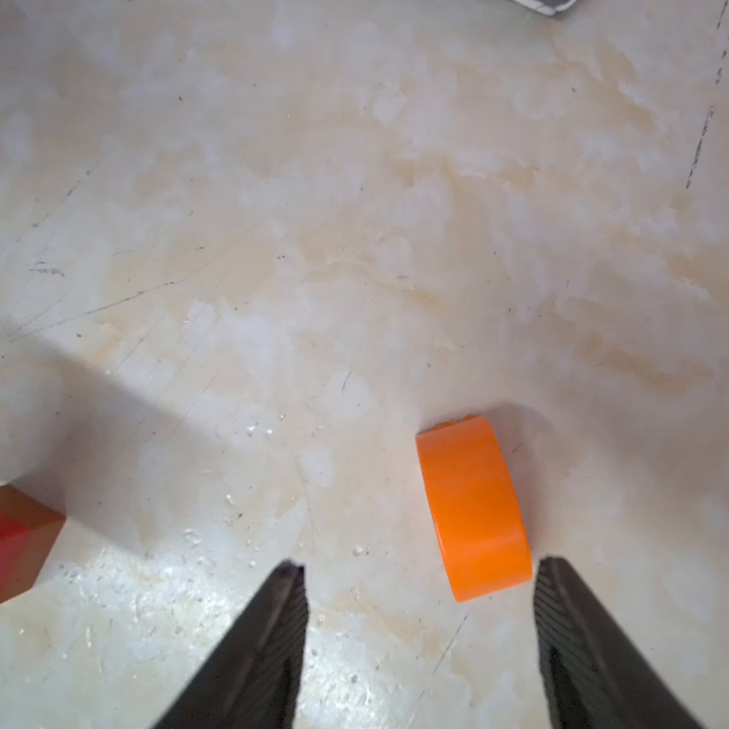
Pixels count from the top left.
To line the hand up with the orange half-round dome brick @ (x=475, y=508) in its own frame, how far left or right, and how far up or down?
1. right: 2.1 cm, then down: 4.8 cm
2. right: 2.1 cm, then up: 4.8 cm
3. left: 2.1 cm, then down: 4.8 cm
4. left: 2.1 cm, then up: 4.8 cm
1
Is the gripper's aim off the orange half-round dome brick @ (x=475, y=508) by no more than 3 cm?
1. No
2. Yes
1
